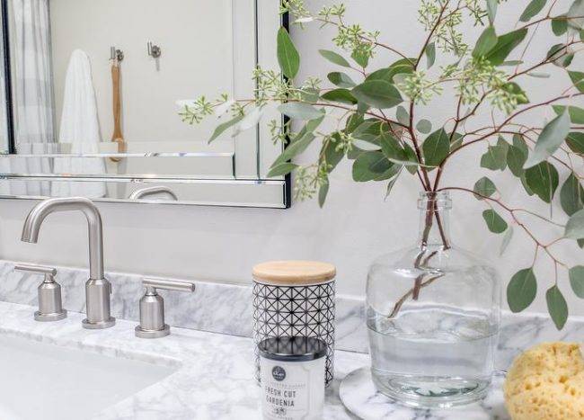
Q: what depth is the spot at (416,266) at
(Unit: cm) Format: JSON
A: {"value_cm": 101.2}
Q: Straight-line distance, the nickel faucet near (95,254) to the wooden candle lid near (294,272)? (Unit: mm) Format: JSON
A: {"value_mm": 414}
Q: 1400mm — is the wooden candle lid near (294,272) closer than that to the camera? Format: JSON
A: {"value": true}
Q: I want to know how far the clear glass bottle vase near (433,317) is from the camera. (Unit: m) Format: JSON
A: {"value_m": 1.009}
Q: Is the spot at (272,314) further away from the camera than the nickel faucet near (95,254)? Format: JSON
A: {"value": false}
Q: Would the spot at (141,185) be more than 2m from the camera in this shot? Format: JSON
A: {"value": false}
